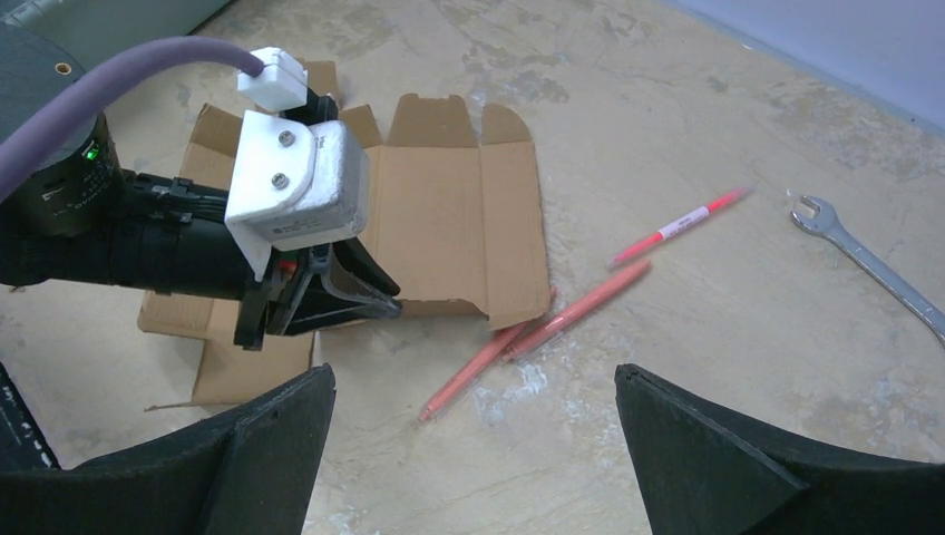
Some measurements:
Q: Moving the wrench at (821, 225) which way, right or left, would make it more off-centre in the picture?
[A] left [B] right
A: B
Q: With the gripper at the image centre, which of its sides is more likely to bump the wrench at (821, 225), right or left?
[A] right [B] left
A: A
